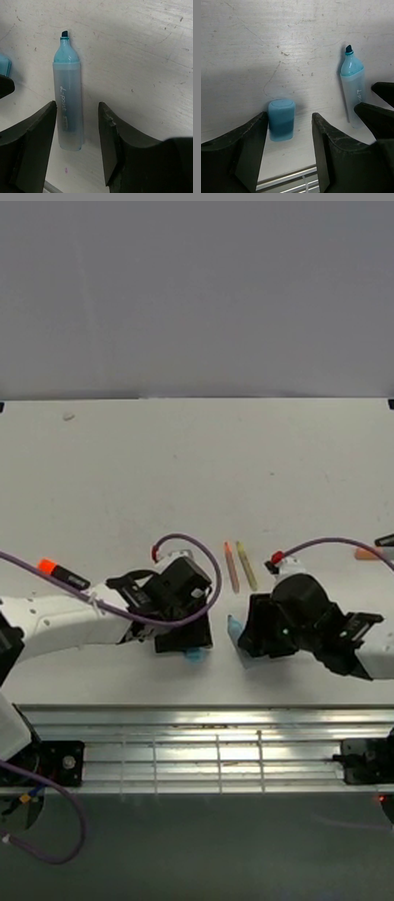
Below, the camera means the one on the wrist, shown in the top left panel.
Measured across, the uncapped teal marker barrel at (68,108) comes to 2 centimetres.
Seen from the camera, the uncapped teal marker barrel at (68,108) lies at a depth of 15 centimetres.
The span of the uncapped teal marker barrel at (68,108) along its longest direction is 10 centimetres.
